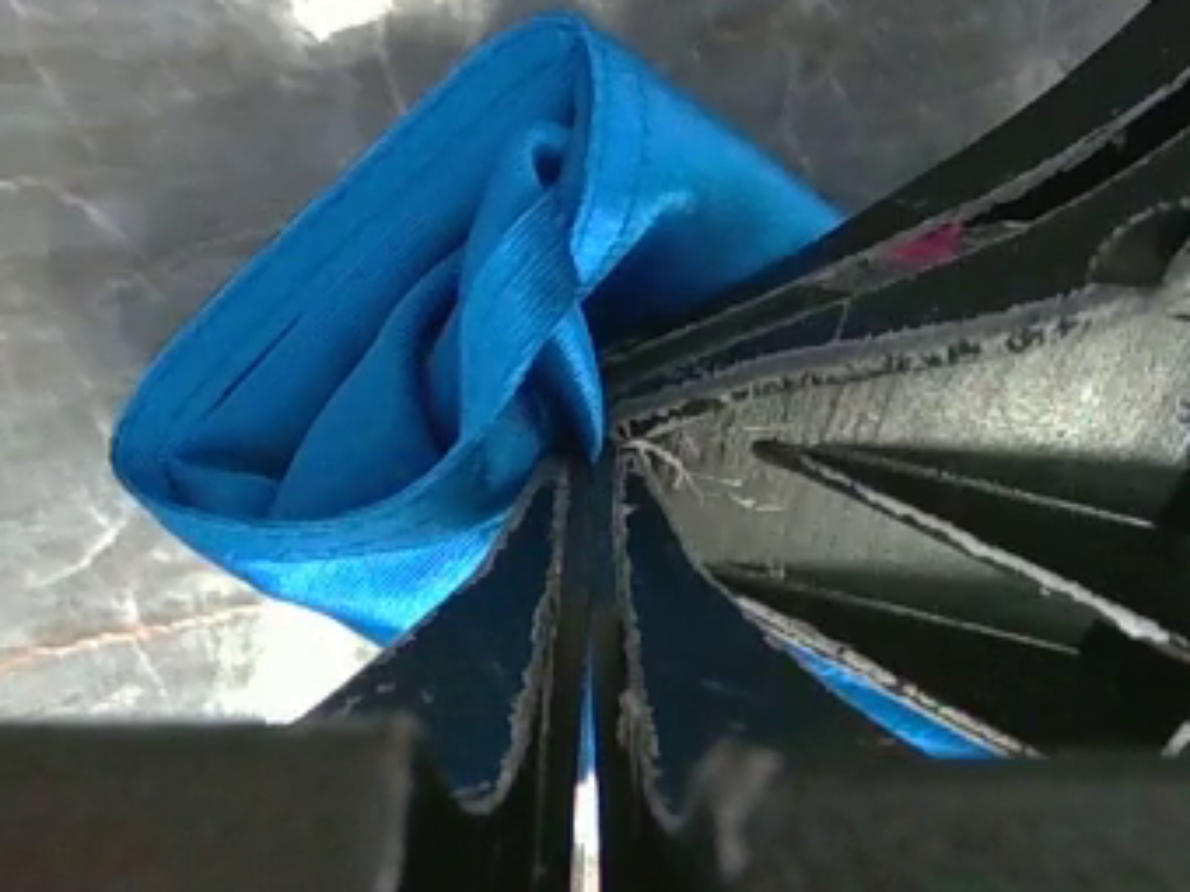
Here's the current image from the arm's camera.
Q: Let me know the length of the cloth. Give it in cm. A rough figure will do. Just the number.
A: 7
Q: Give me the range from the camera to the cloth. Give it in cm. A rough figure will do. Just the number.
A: 14
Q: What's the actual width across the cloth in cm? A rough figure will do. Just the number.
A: 4
